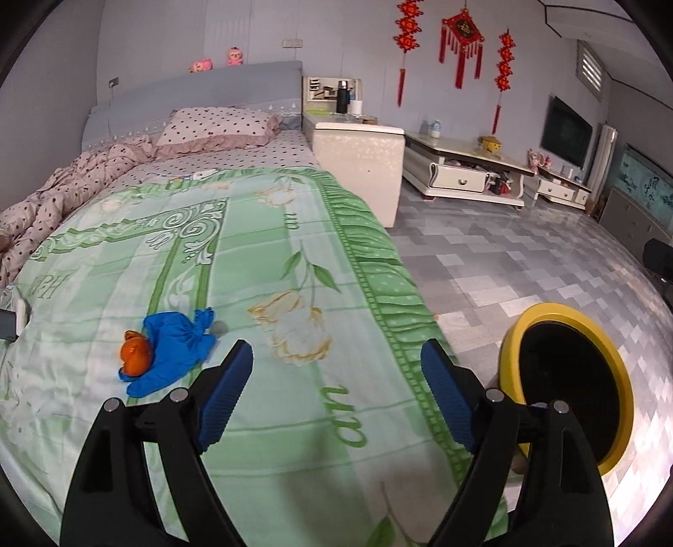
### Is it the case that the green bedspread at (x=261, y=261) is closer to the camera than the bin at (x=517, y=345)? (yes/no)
No.

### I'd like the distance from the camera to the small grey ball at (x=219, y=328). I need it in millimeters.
Roughly 283 mm from the viewpoint.

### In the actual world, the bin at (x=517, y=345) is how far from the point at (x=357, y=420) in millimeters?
Estimated: 200 mm.

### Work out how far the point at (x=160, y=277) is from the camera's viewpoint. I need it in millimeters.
349 mm, roughly.

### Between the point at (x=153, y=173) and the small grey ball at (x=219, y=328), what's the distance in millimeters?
Estimated: 1165 mm.

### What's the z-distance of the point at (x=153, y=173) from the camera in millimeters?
Estimated at 962 mm.

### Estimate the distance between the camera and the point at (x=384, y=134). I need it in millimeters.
Somewhere near 1102 mm.

